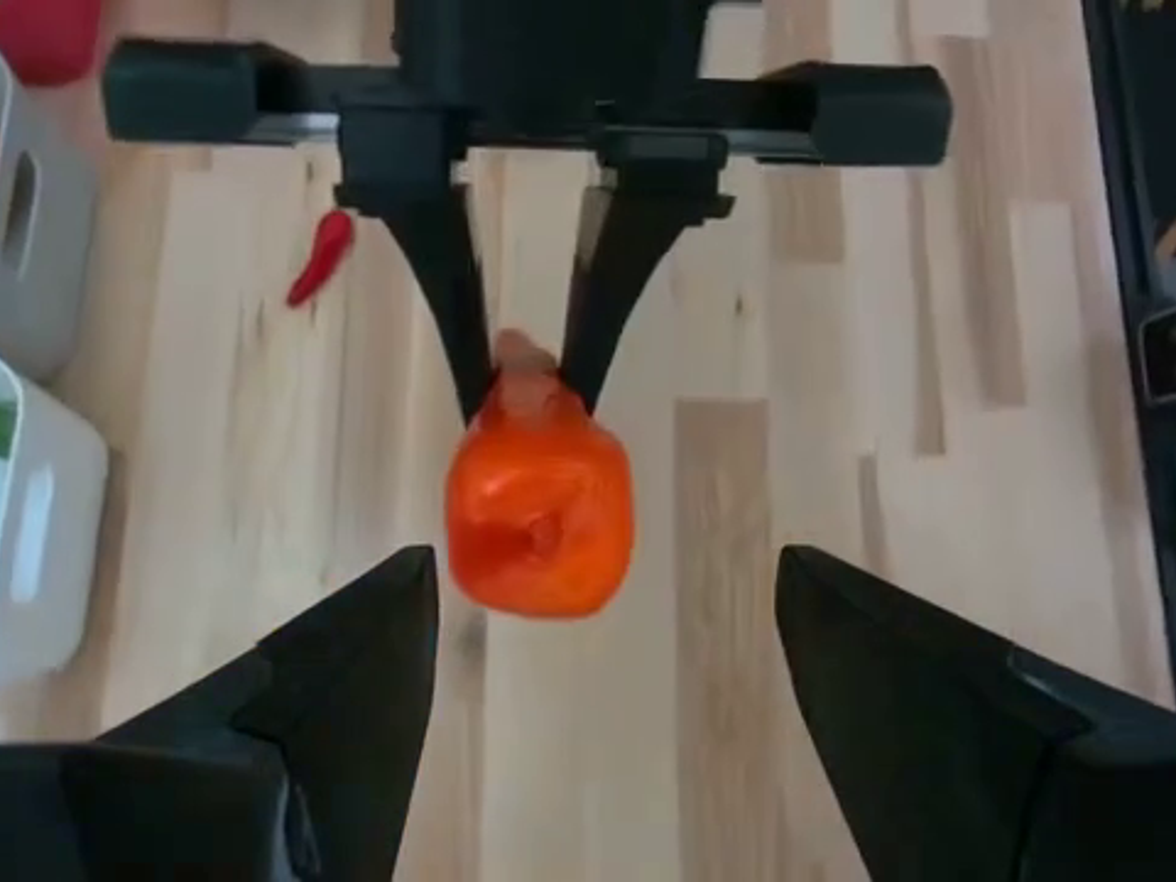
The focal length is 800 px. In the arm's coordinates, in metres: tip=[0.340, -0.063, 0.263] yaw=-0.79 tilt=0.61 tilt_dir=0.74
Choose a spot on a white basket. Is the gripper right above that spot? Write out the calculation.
White basket: pixel (13, 510)
Going straight down, the gripper lands at: (589, 602)
Offset right in the picture ≈ -0.207 m
Offset up in the picture ≈ 0.046 m
Picture right, in the arm's axes = (cos(yaw), sin(yaw)) = (cos(-0.79), sin(-0.79)) = (0.704, -0.710)
Picture up, in the arm's axes = (-sin(yaw), cos(yaw)) = (0.710, 0.704)
Move = offset right · picture right + offset up · picture up = -0.207 · (0.704, -0.710) + 0.046 · (0.710, 0.704) = (-0.113, 0.179) m
New position = tip + move = (0.340, -0.063) + (-0.113, 0.179) = (0.227, 0.116) m
Distance to move = √((-0.113)² + 0.179²) = 0.212 m
Lined up (within 0.02 m)? 0.212 ≥ 0.02, so no
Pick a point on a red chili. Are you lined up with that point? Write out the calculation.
Red chili: pixel (334, 231)
Going straight down, the gripper lands at: (589, 602)
Offset right in the picture ≈ -0.106 m
Offset up in the picture ≈ 0.199 m
Picture right, in the arm's axes = (cos(yaw), sin(yaw)) = (cos(-0.79), sin(-0.79)) = (0.704, -0.710)
Picture up, in the arm's axes = (-sin(yaw), cos(yaw)) = (0.710, 0.704)
Move = offset right · picture right + offset up · picture up = -0.106 · (0.704, -0.710) + 0.199 · (0.710, 0.704) = (0.067, 0.215) m
New position = tip + move = (0.340, -0.063) + (0.067, 0.215) = (0.407, 0.152) m
Distance to move = √(0.067² + 0.215²) = 0.225 m
Lined up (within 0.02 m)? 0.225 ≥ 0.02, so no
